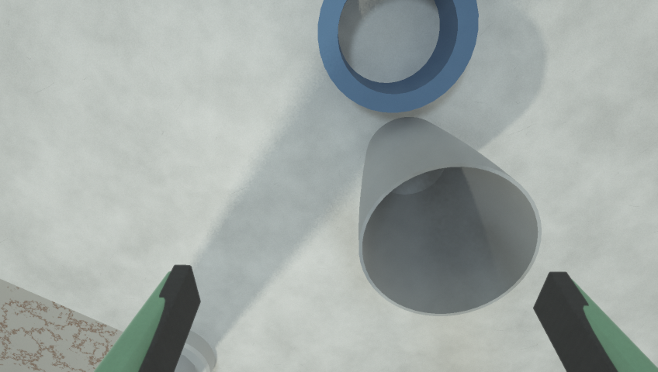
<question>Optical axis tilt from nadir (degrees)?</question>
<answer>24°</answer>
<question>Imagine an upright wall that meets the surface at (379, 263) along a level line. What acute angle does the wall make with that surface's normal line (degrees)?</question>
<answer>86°</answer>
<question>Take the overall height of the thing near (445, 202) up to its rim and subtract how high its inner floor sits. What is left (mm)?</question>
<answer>135 mm</answer>
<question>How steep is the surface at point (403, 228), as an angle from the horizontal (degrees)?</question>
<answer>84°</answer>
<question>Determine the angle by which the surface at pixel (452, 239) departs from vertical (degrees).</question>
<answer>5°</answer>
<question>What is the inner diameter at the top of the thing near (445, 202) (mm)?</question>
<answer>90 mm</answer>
